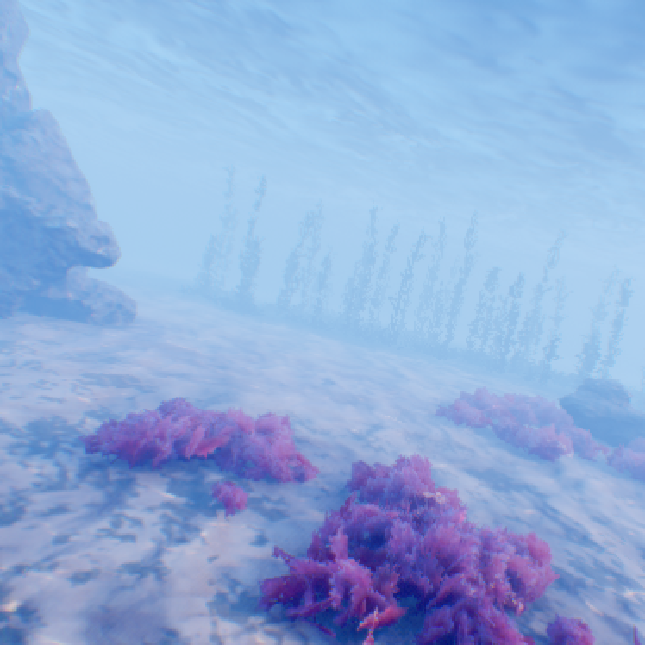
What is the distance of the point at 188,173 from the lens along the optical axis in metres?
82.6

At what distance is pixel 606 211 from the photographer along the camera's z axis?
1542 inches

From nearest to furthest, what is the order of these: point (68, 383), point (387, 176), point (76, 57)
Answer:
point (68, 383), point (76, 57), point (387, 176)

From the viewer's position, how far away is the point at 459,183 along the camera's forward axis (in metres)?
43.6

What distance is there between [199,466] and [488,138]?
93.9 feet

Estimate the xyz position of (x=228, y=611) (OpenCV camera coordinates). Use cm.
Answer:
(-74, 239, 458)

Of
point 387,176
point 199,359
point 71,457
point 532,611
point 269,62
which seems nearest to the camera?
point 532,611

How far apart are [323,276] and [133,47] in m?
16.0

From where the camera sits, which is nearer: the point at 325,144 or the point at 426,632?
the point at 426,632

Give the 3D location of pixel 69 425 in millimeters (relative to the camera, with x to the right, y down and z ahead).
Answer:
(-3468, 1490, 8430)

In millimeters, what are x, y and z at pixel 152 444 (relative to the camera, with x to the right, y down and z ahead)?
(-2056, 1556, 7299)

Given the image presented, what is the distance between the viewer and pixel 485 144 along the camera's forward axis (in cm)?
3200

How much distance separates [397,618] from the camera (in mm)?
4587

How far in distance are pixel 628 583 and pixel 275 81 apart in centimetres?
3134

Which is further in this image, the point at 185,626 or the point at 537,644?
the point at 537,644

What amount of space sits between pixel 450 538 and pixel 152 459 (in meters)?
4.03

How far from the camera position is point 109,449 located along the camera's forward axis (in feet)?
23.1

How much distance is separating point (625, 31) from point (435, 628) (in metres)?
19.3

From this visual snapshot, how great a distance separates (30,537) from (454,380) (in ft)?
62.2

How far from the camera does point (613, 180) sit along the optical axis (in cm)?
3163

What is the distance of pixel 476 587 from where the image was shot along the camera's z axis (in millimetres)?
4749

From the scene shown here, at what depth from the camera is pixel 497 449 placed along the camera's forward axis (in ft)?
39.0

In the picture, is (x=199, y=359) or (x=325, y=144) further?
(x=325, y=144)
